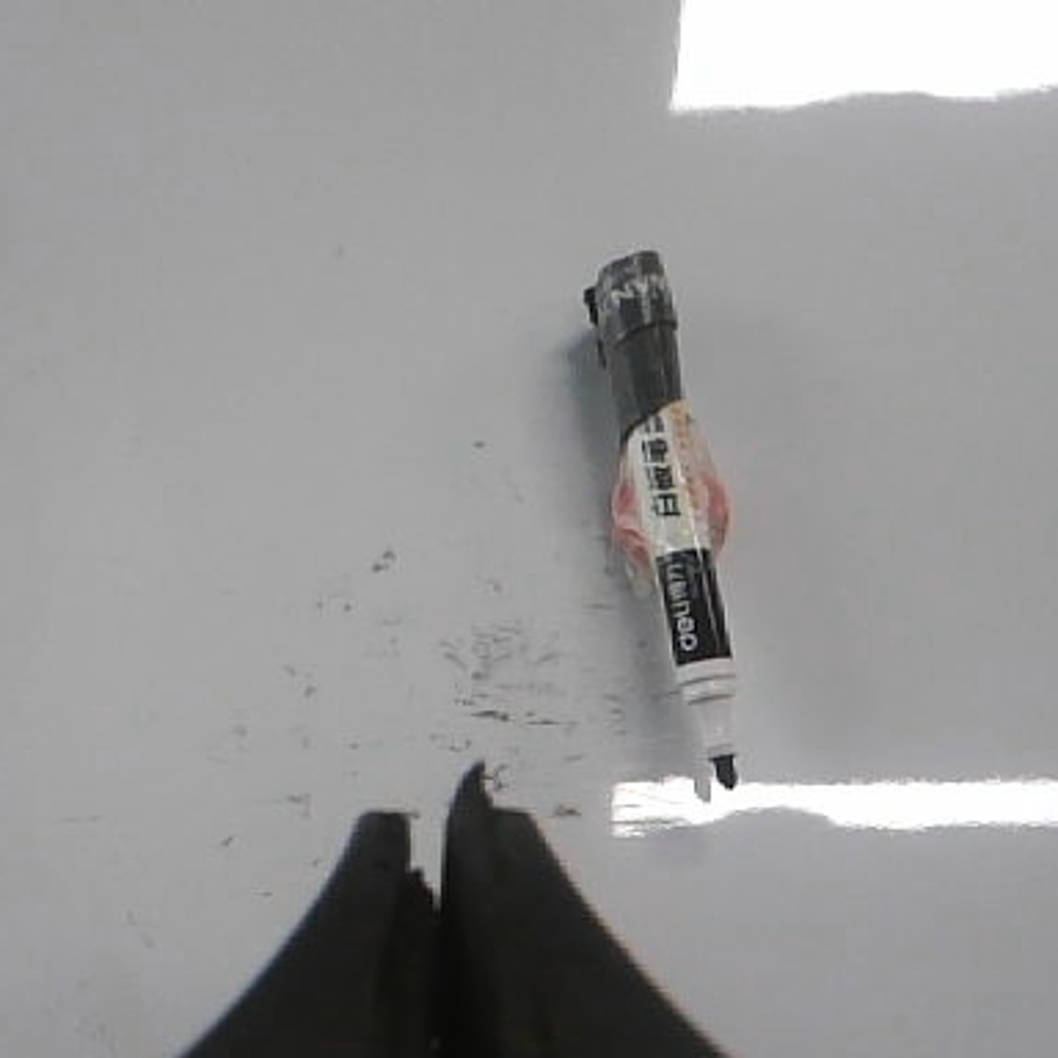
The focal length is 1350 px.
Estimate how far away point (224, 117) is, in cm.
38.9
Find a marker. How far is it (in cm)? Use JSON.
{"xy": [673, 508], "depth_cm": 33.6}
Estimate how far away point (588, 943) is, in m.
0.09
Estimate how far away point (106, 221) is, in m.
0.39
